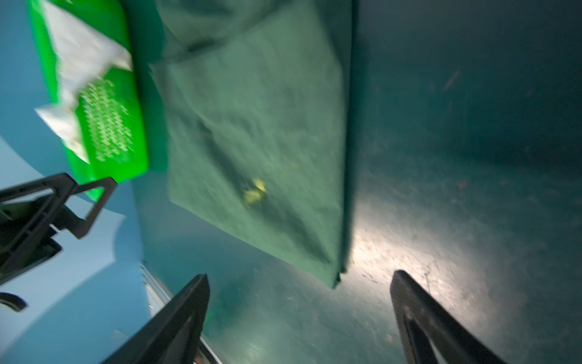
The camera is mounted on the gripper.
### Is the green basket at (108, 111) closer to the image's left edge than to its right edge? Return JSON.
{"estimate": "yes"}

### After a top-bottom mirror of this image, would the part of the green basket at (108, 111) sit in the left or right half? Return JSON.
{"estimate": "left"}

